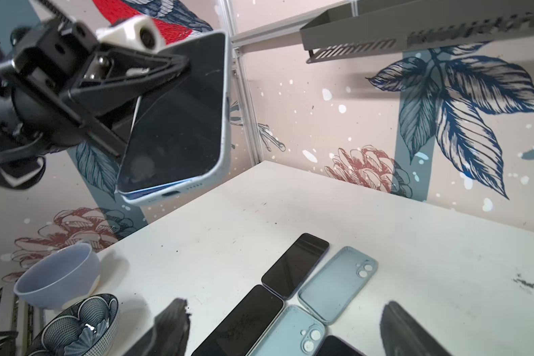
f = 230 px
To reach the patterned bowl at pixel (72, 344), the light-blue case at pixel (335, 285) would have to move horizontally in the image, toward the left.
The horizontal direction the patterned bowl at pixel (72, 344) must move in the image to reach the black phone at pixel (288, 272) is right.
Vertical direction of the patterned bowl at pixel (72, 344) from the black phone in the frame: down
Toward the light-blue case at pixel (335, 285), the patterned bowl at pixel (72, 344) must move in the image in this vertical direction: up.
